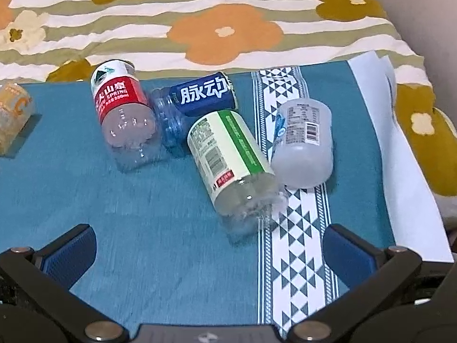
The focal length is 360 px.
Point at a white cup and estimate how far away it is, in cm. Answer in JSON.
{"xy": [304, 142], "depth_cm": 31.3}
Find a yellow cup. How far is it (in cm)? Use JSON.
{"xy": [4, 120], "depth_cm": 38.8}
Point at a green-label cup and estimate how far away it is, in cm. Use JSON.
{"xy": [232, 161], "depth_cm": 30.1}
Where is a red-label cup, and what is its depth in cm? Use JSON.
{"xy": [125, 118], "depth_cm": 35.7}
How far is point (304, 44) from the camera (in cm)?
80.8
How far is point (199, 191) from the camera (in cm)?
35.7
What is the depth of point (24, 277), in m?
0.073
